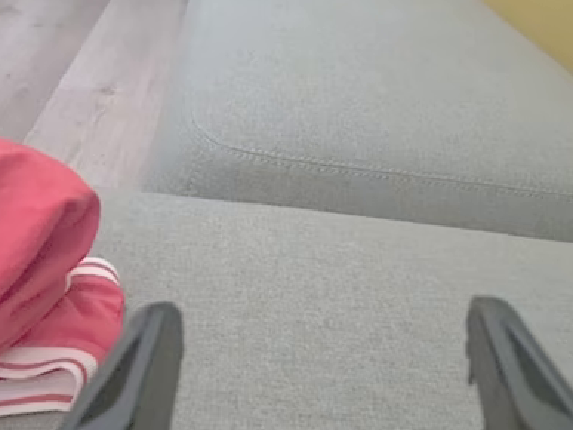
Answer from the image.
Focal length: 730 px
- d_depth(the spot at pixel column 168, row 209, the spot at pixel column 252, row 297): 8.7 cm.
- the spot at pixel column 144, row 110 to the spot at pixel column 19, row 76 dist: 28.7 cm.
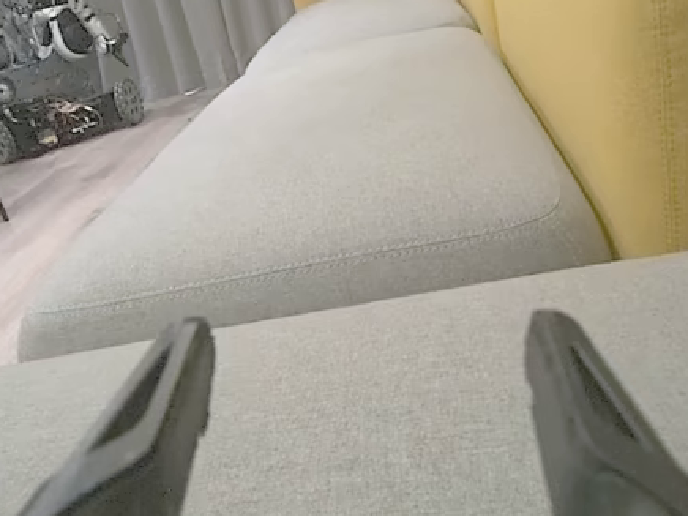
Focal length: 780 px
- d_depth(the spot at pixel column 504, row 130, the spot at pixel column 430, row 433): 52.8 cm.
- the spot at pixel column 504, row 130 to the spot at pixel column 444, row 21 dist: 102.9 cm.
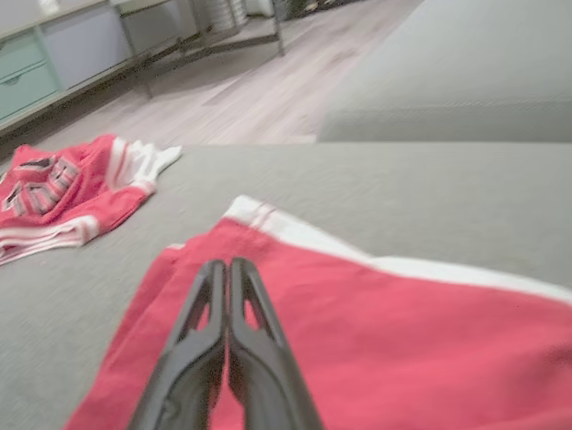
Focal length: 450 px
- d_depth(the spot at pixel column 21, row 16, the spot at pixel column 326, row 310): 210.7 cm.
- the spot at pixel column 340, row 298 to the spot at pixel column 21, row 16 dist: 277.7 cm.
